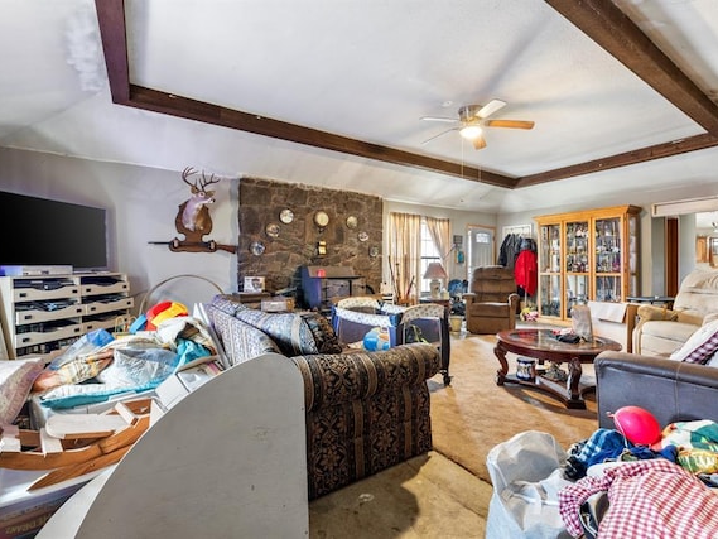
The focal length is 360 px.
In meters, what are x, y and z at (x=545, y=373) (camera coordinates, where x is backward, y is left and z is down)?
(-3.17, -1.66, 0.92)

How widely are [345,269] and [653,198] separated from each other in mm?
4904

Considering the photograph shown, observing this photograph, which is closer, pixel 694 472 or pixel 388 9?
pixel 694 472

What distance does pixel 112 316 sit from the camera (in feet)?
12.2

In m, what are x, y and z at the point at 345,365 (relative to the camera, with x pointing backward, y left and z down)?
(-1.76, 0.06, 0.47)

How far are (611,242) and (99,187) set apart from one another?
7178mm

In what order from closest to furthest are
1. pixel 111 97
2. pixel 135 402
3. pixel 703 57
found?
pixel 135 402 < pixel 703 57 < pixel 111 97

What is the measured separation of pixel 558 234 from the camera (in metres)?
6.50

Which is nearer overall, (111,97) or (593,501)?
(593,501)

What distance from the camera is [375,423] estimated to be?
191 centimetres

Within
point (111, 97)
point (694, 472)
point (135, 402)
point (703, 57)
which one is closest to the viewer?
point (694, 472)

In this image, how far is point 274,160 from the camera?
15.2 feet

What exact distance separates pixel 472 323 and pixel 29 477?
5.05 meters

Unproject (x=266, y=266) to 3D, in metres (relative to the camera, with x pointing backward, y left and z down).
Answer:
(-4.99, 1.25, -0.03)

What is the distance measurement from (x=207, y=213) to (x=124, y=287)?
128 centimetres

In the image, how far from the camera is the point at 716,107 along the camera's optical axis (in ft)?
10.7

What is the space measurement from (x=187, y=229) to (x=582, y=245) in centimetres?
621

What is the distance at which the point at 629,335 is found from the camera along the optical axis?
376cm

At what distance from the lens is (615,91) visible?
3057 millimetres

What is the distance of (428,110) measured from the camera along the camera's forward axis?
11.3 feet

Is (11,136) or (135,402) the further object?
(11,136)

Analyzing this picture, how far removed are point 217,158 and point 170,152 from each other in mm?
490

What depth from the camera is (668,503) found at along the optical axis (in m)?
0.89
